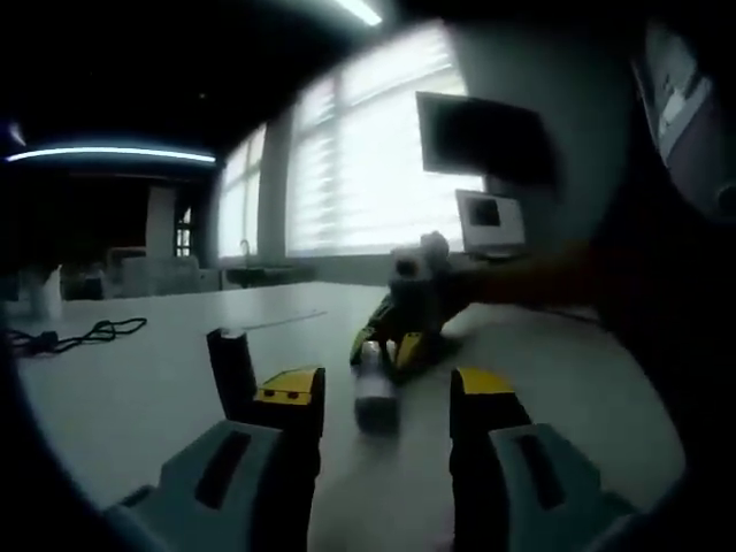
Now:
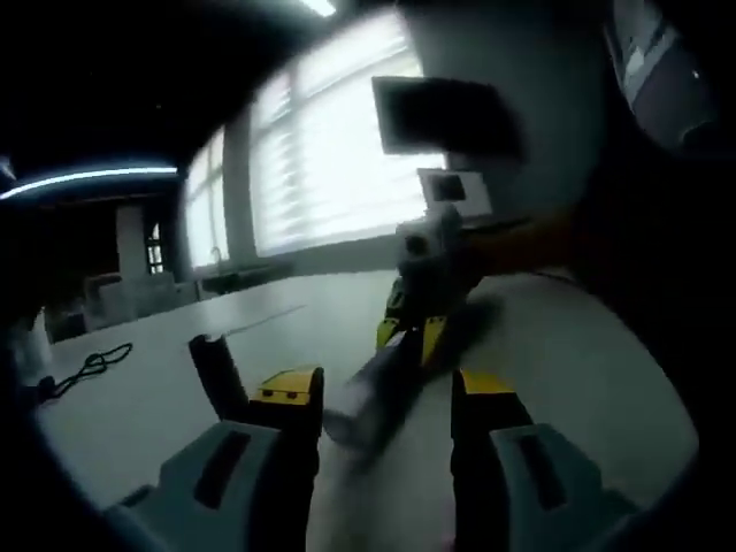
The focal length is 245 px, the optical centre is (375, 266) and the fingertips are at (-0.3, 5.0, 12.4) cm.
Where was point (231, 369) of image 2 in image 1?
[248, 369]
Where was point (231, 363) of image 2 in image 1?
[249, 363]
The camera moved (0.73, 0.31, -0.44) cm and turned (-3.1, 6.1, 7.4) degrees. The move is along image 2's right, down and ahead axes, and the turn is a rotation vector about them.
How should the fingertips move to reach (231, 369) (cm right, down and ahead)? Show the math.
Match in image 1: (248, 369)
Lens distortion: too large to triangulate
Depth by eye ≈ 13.4 cm
Right of the camera ≈ -9.8 cm
Down from the camera ≈ 7.0 cm
From the fingertips = (right, down, depth) - fingertips = (-9.8, 7.0, 13.4) - (-0.3, 5.0, 12.4) = (-9.5, 2.0, 1.0) cm
If I closed now, would that point be between the fingertips? no
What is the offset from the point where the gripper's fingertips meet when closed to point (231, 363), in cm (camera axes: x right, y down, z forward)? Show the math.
Match in image 1: (249, 363)
Lens distortion: too large to triangulate
Depth by eye ≈ 13.6 cm
Right of the camera ≈ -9.8 cm
Down from the camera ≈ 6.6 cm
From the fingertips = (right, down, depth) - fingertips = (-9.8, 6.6, 13.6) - (-0.3, 5.0, 12.4) = (-9.5, 1.6, 1.2) cm
If I closed now, would that point be between the fingertips? no
